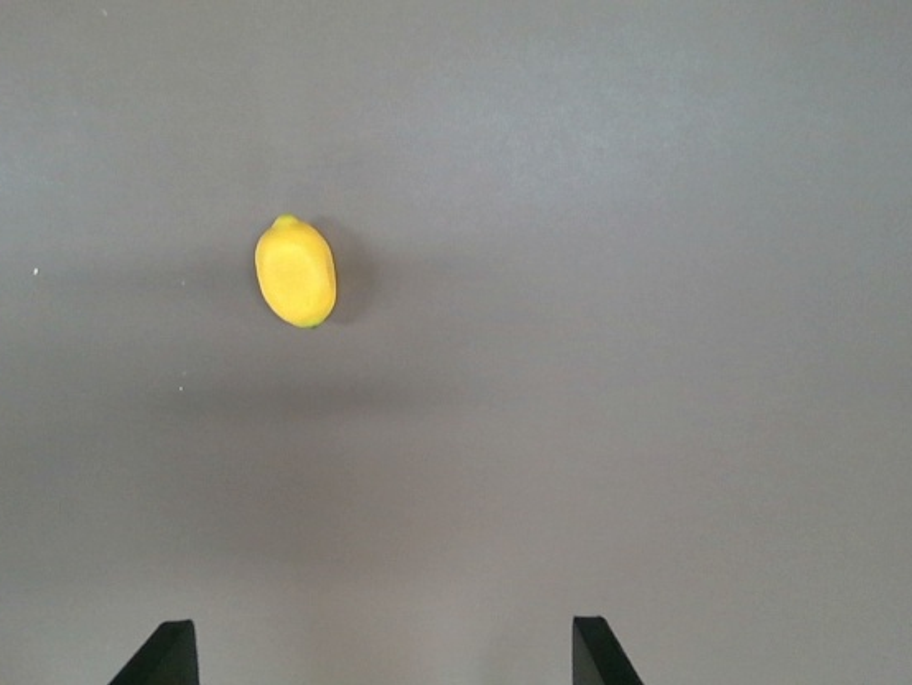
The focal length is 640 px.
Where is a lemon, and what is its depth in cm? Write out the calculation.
Position in the image: (293, 254)
Edge pixels: (295, 218), (295, 325)
Size in the image = 325 - 218 = 107 px
Actual size ≈ 8.5 cm
Distance from the camera = focal length * actual size / size in the image = 640 * 8.5 / 107 = 50.8 cm
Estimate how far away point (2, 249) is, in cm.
55.6
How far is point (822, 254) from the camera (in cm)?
53.4
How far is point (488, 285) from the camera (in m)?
0.552
